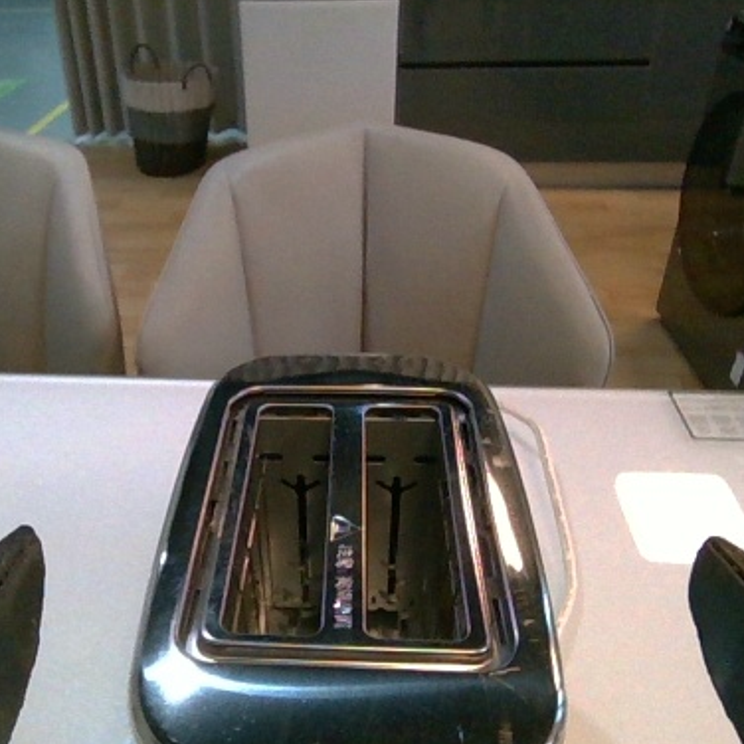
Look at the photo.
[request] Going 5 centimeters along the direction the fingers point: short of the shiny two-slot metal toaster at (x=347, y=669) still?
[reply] yes
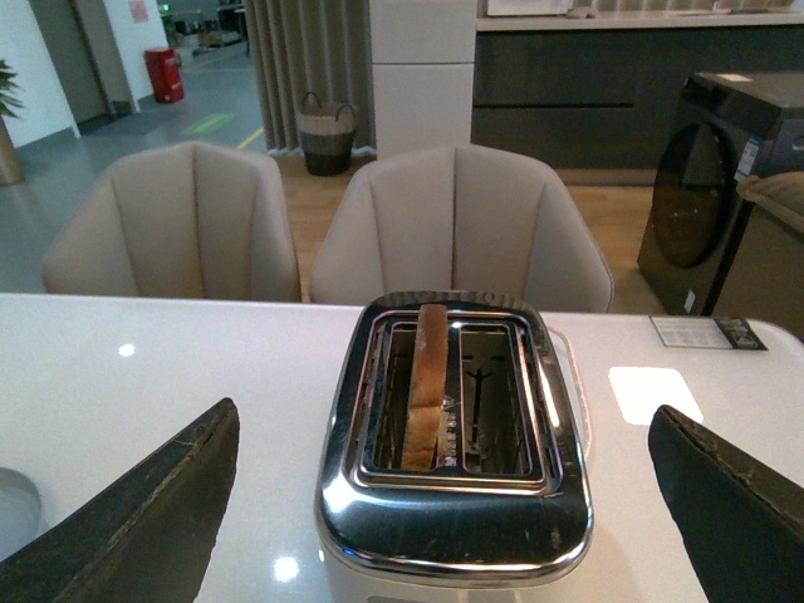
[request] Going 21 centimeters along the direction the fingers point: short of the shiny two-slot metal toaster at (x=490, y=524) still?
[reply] no
